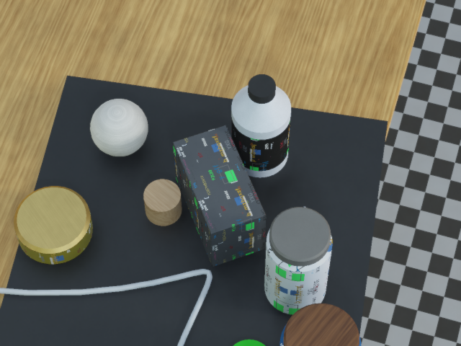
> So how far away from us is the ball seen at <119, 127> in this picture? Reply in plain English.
The camera is 1.43 meters from the ball seen at <119, 127>.
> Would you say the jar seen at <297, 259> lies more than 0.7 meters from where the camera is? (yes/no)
Yes.
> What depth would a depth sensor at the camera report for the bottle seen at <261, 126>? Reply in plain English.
Looks like 1.38 meters.
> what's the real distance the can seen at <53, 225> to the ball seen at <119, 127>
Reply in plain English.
Around 0.13 meters, point to point.
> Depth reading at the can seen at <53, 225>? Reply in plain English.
It's 1.40 meters away.
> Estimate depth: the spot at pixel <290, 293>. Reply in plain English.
Looks like 1.33 meters.
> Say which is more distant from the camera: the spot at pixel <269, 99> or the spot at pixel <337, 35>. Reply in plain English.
It would be the spot at pixel <337, 35>.
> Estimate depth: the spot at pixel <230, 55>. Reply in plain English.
1.56 meters from the camera.
